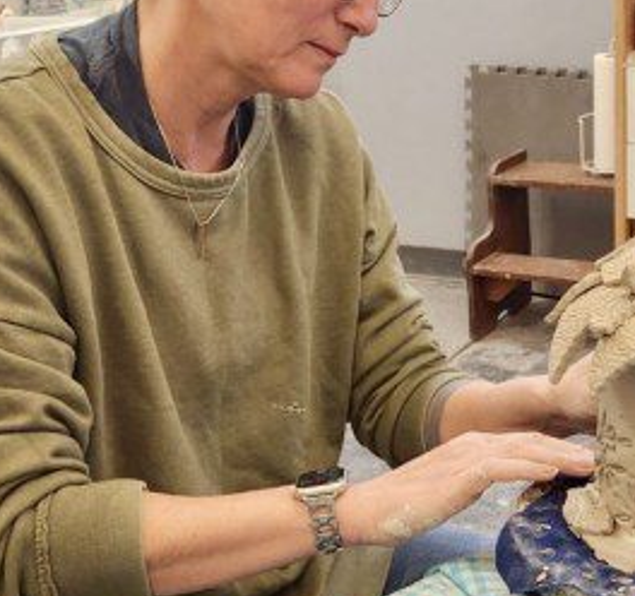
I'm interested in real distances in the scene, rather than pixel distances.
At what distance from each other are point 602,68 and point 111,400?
222cm

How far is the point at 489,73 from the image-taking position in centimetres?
377

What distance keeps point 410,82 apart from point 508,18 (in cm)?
41

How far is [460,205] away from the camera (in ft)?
13.1

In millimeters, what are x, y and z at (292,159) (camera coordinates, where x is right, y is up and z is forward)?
(-26, 152, 1372)

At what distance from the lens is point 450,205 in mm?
4022

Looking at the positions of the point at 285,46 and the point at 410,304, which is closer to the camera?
the point at 285,46

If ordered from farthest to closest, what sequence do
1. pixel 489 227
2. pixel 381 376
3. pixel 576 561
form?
pixel 489 227, pixel 381 376, pixel 576 561

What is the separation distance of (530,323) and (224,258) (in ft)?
8.12

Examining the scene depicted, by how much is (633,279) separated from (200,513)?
0.41 m

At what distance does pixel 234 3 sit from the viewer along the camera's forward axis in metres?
1.19

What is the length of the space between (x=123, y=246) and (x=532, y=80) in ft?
8.82

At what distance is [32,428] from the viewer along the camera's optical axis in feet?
3.53

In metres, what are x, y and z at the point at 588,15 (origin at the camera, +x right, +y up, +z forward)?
(0.79, 0.83, 3.56)

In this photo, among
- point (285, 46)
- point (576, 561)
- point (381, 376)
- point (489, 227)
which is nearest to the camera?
point (576, 561)

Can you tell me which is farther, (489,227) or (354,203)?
(489,227)

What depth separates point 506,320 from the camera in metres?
3.67

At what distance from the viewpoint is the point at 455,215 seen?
4.02 meters

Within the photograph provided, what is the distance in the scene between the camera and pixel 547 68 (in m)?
3.66

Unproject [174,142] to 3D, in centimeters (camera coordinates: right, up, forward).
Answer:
(-14, 16, 126)

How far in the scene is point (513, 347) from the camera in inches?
136

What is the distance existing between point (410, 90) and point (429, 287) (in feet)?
2.12

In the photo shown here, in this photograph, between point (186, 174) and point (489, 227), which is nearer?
point (186, 174)
